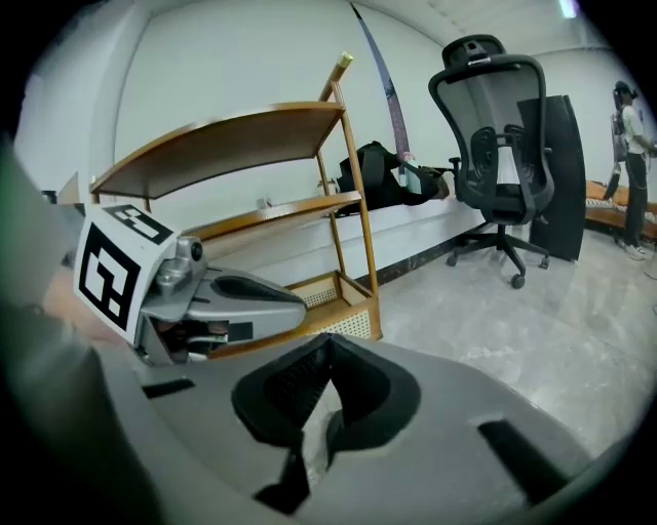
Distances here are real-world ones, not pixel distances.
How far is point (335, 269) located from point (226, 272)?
0.554m

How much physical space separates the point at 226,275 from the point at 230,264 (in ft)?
1.507

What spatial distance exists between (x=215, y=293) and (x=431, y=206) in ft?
3.426

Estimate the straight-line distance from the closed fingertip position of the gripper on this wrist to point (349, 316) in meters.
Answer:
0.310

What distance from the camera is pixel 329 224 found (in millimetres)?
608

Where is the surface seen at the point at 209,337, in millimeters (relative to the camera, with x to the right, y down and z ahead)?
(-98, 64, 99)

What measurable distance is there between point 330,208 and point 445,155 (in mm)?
1486

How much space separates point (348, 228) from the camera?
0.646 meters

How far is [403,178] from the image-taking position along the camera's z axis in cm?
99.8

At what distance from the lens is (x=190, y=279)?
0.105 m

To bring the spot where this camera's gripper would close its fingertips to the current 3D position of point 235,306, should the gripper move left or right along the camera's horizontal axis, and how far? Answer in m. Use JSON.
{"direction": "left", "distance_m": 0.068}

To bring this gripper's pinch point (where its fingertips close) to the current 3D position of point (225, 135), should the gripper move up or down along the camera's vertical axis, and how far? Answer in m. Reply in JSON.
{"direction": "up", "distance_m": 0.328}

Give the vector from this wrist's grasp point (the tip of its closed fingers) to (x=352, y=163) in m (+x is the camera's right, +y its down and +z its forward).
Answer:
(0.059, -0.284, 0.231)

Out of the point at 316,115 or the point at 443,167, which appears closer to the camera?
the point at 316,115

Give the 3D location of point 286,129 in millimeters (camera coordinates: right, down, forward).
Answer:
(-109, -322, 311)

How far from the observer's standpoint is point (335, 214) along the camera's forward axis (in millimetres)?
657

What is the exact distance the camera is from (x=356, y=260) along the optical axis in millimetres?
721

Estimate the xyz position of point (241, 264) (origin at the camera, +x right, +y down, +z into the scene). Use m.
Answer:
(-0.334, 0.018, 0.534)

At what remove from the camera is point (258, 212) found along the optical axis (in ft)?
0.870

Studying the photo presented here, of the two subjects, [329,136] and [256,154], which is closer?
[256,154]

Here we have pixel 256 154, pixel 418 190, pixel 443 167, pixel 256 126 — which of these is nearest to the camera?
pixel 256 126

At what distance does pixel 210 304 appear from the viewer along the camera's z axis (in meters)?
0.100

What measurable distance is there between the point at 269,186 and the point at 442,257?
1176mm

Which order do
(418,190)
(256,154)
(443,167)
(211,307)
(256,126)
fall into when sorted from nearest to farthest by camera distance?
(211,307)
(256,126)
(256,154)
(418,190)
(443,167)

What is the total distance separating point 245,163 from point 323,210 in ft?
1.129

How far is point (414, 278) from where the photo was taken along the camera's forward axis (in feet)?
2.663

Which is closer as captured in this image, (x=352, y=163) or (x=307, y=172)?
(x=352, y=163)
